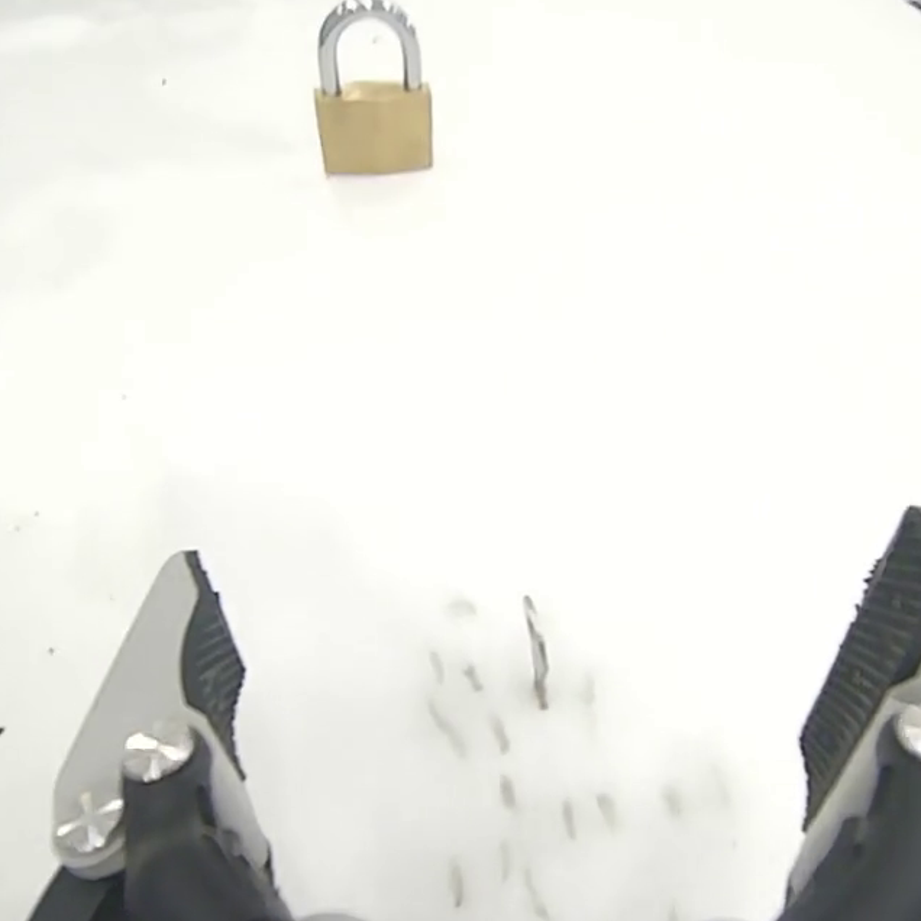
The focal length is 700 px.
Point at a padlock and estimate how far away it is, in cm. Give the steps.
Position in the image: (372, 123)
Edges: (319, 87), (426, 84)
Size in the image = √((426 - 319)² + (87 - 84)²) = 107 px
Actual size ≈ 4.0 cm
Distance = focal length × actual size / size in the image = 700 × 4.0 / 107 = 26.2 cm
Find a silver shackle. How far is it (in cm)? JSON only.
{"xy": [367, 7], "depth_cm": 23.7}
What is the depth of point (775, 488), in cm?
22.5
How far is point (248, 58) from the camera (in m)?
0.321
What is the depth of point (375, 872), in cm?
15.9
